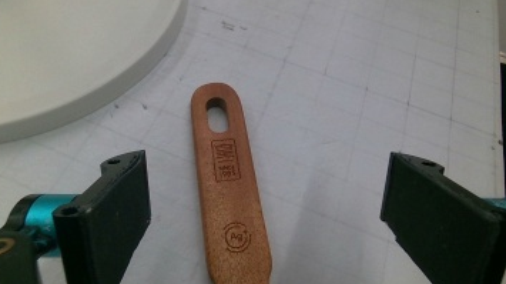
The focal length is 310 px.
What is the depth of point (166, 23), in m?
0.168
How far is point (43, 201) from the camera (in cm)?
6.9
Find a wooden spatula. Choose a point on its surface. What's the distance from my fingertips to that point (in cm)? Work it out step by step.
Where the fingertips would meet: at (261, 174), depth: about 11.4 cm
Wooden spatula: at (238, 251), depth: about 12.0 cm
Forward = object depth - fingertip depth = 12.0 - 11.4 = 0.6 cm
Right of the fingertips: about -0.8 cm
Down from the fingertips: about 3.0 cm
Straight-line distance = sqrt(forward^2 + right^2 + down^2) = sqrt(0.6^2 + (-0.8)^2 + 3.0^2) = 3.2 cm
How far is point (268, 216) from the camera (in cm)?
13.6
